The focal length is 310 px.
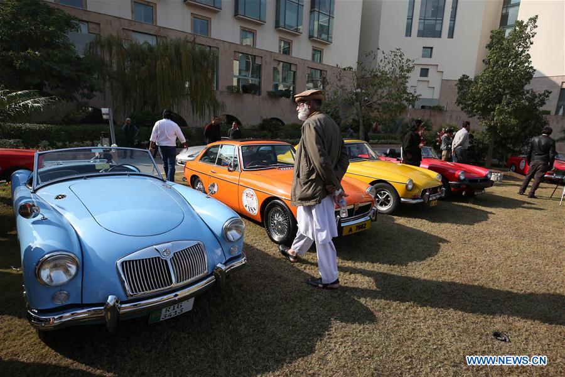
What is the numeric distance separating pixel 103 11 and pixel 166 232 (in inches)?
894

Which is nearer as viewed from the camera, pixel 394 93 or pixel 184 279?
pixel 184 279

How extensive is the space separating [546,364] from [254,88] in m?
26.4

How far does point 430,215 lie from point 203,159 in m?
4.99

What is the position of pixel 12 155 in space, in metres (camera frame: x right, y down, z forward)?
(-5.53, -0.68, 6.31)

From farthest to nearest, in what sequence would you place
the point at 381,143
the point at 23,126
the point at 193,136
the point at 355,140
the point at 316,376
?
the point at 381,143
the point at 193,136
the point at 23,126
the point at 355,140
the point at 316,376

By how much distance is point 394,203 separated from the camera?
636 cm

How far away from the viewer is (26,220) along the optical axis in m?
2.74

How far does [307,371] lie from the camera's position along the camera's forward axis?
2.35 meters

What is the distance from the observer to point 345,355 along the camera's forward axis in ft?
8.29

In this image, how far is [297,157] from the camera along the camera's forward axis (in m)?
3.36

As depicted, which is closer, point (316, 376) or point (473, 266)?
point (316, 376)

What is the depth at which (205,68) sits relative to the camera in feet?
62.7

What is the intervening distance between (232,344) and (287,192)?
86.2 inches

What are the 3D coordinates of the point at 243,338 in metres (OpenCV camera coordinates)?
(-0.34, 1.29, 2.65)

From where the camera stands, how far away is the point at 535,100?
48.0ft

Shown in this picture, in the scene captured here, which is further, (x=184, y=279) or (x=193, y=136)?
(x=193, y=136)

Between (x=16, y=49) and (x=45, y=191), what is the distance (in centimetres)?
1564

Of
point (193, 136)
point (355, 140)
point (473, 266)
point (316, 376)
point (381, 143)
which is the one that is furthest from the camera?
point (381, 143)

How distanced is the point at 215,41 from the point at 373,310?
2543 cm

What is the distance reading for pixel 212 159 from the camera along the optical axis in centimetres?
606

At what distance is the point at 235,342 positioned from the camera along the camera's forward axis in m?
2.60

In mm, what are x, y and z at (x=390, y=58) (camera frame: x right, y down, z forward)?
(11878, -14371, 33938)
